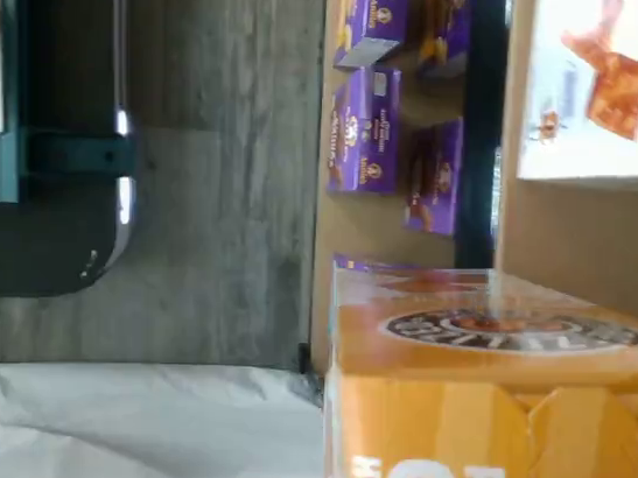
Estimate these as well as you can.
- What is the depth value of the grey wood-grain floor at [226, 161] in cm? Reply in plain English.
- The depth is 105.8 centimeters.
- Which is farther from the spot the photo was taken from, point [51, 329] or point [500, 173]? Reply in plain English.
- Point [51, 329].
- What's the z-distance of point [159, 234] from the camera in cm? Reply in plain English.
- Point [159, 234] sits about 105.1 centimeters away.
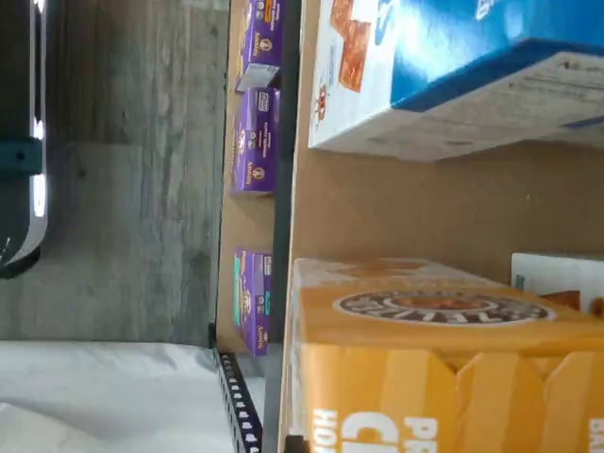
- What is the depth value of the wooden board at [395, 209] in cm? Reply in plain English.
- The depth is 33.5 centimeters.
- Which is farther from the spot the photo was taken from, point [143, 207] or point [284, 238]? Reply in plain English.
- Point [143, 207].
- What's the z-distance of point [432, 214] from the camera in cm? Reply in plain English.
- Point [432, 214] sits about 34.0 centimeters away.
